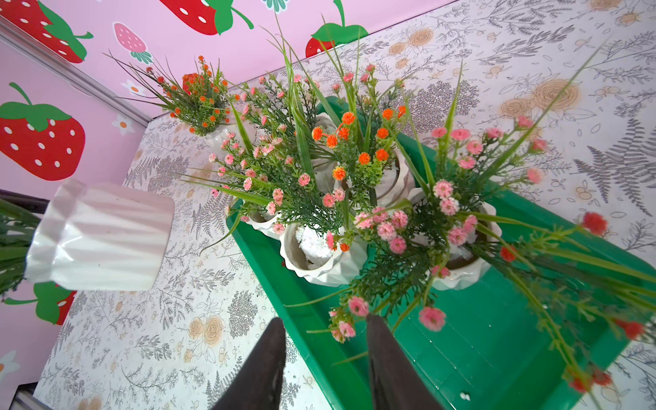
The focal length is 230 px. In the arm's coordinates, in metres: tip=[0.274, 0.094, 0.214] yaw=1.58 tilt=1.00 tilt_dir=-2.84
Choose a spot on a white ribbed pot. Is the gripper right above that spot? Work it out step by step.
White ribbed pot: pixel (342, 267)
Where the gripper would land: (398, 330)
Error right in the picture ~ -0.042 m
Error up in the picture ~ 0.057 m
Picture right, in the arm's axes = (cos(yaw), sin(yaw)) = (cos(1.58), sin(1.58)) = (-0.009, 1.000)
Picture up, in the arm's axes = (-sin(yaw), cos(yaw)) = (-1.000, -0.009)
Move = error right * picture right + error up * picture up = -0.042 * (-0.009, 1.000) + 0.057 * (-1.000, -0.009) = (-0.057, -0.043) m
Goal = tip + move = (0.274, 0.094) + (-0.057, -0.043) = (0.217, 0.051) m
Length of the move = sqrt((-0.057)**2 + (-0.043)**2) = 0.071 m
Lined up (within 0.02 m)? 0.071 >= 0.02, so no
